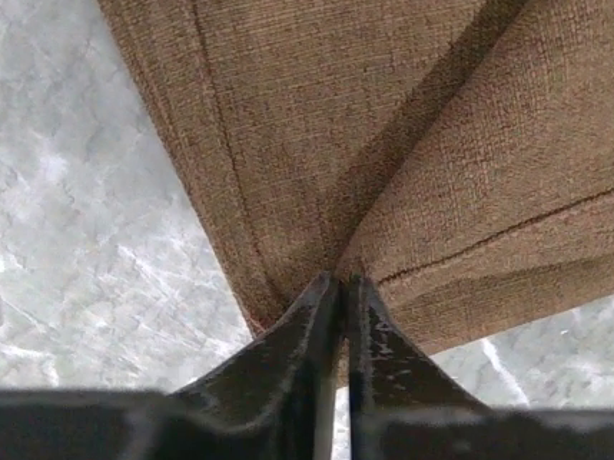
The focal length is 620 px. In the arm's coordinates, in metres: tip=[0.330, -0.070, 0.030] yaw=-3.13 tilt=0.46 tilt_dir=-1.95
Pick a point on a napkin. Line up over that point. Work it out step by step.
Napkin: pixel (567, 80)
Spot straight below the gripper: (336, 250)
Gap right in the picture ≈ 0.054 m
Gap up in the picture ≈ 0.046 m
Picture right, in the arm's axes = (cos(yaw), sin(yaw)) = (cos(-3.13), sin(-3.13)) = (-1.000, -0.012)
Picture up, in the arm's axes = (-sin(yaw), cos(yaw)) = (0.012, -1.000)
Move = gap right * picture right + gap up * picture up = 0.054 * (-1.000, -0.012) + 0.046 * (0.012, -1.000) = (-0.053, -0.047) m
New position = tip + move = (0.330, -0.070) + (-0.053, -0.047) = (0.277, -0.117) m
Distance to move = sqrt((-0.053)^2 + (-0.047)^2) = 0.071 m
Lined up before moving (within 0.02 m)? 0.071 >= 0.02, so no
